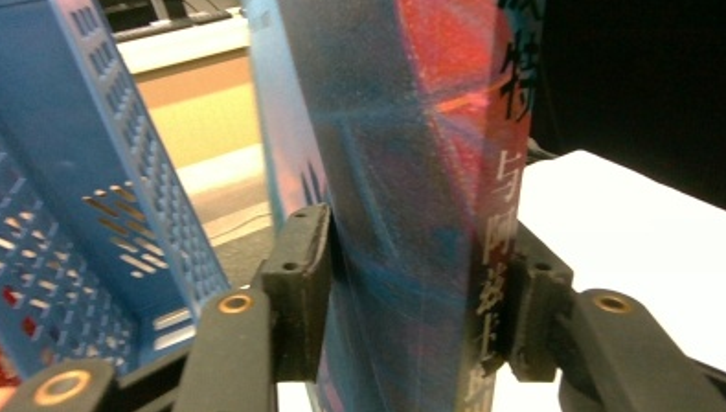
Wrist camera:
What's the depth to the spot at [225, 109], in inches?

55.7in

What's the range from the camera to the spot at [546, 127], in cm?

139.5cm

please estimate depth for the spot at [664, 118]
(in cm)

102.1cm

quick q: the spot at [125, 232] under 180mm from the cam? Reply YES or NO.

NO

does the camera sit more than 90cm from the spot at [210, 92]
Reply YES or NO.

YES

